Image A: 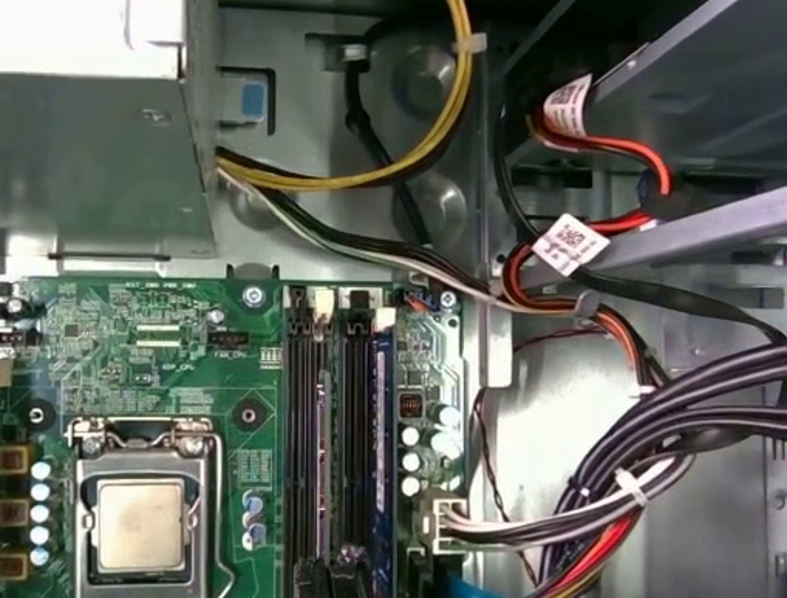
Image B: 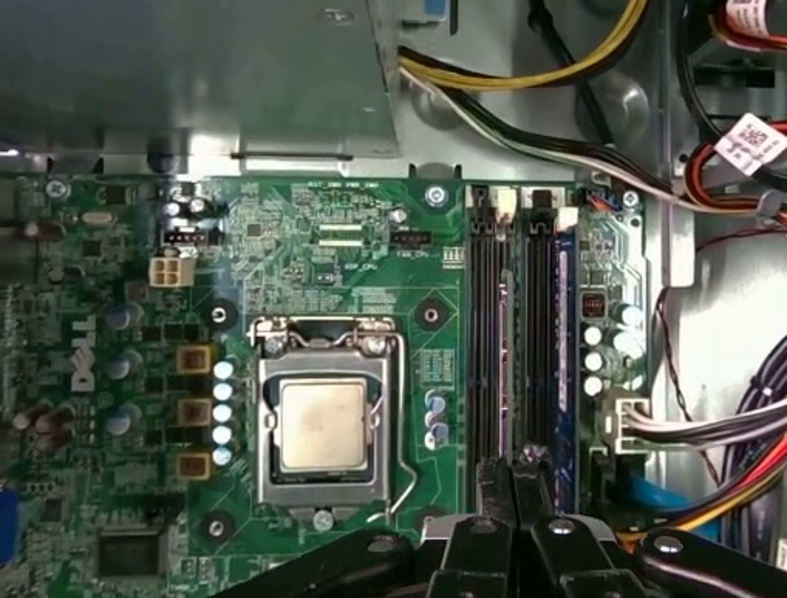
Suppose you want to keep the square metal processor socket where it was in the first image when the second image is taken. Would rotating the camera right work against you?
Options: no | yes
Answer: no
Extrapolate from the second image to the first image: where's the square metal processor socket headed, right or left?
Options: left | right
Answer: left
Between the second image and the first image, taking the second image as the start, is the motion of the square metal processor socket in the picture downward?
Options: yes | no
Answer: yes
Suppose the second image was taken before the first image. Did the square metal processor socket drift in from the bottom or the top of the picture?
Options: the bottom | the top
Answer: the top
